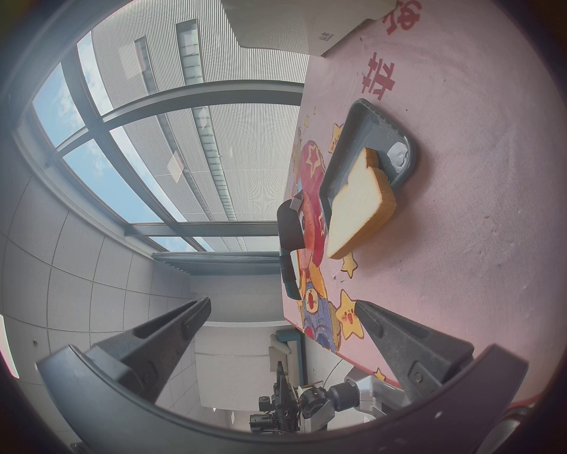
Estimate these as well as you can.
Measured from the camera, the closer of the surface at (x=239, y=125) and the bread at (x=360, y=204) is the bread at (x=360, y=204).
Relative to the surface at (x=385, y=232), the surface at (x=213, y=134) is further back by 67.0 cm.
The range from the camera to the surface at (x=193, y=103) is 52.8 cm.
